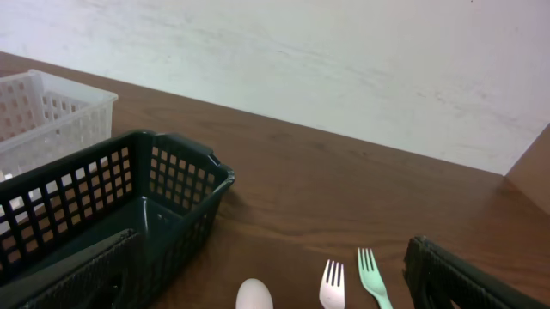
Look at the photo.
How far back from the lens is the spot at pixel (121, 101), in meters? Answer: The spot at pixel (121, 101) sits about 0.523 meters away.
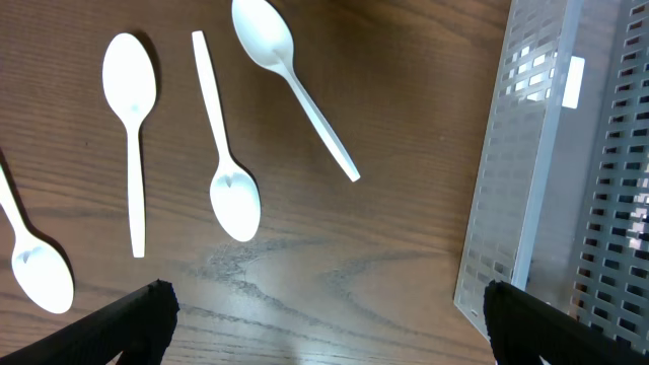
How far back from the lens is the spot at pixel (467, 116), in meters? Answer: The spot at pixel (467, 116) sits about 0.284 meters away.
